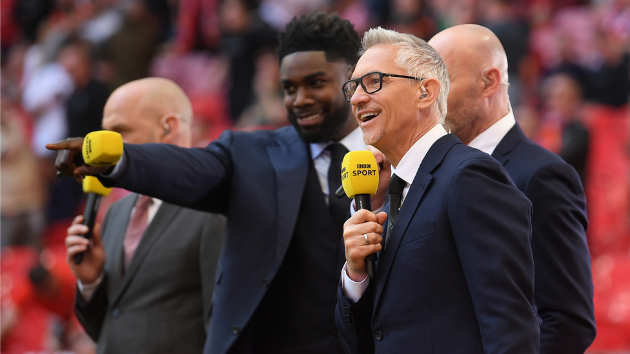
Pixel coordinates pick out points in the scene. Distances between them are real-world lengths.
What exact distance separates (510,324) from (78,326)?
8.99 metres

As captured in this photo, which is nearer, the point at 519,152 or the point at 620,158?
the point at 519,152

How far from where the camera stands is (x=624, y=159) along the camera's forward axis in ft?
48.4

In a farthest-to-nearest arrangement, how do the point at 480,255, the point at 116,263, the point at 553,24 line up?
the point at 553,24, the point at 116,263, the point at 480,255

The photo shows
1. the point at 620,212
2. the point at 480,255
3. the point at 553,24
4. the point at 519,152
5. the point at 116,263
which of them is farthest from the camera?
the point at 553,24

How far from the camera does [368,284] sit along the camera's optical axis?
4164 mm

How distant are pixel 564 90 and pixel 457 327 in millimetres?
9578

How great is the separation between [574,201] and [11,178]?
37.1ft

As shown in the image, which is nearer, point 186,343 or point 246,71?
point 186,343

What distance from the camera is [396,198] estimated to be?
418cm

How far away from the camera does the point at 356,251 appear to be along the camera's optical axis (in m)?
3.93

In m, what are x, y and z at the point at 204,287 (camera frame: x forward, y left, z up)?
(5.97, 0.48, -0.48)

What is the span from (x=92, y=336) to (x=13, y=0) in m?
17.7

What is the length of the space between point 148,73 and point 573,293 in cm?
1467

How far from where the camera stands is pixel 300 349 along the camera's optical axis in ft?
17.2

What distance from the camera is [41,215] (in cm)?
1585

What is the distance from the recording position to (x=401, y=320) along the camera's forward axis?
12.7 ft

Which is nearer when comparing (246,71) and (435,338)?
(435,338)

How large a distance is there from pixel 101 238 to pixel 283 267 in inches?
65.5

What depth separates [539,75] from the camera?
16.1 meters

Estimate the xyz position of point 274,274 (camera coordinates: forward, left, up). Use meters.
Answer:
(5.24, 0.15, -0.37)

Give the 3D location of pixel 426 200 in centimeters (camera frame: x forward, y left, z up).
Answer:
(392, -32, -7)

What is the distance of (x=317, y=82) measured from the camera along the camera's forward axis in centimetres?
571
